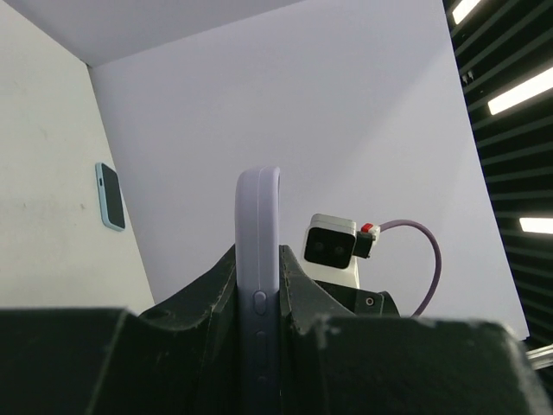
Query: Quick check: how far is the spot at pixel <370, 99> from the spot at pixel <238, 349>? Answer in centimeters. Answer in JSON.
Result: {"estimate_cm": 89.2}
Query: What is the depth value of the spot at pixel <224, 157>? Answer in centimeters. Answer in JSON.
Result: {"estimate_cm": 87.7}
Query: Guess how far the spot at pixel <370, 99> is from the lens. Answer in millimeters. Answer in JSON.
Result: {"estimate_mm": 882}
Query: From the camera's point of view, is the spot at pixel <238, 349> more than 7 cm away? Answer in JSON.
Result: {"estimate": true}
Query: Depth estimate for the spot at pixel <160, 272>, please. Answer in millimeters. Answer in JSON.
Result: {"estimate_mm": 865}
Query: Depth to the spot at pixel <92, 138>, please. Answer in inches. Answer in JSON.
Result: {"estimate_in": 30.1}
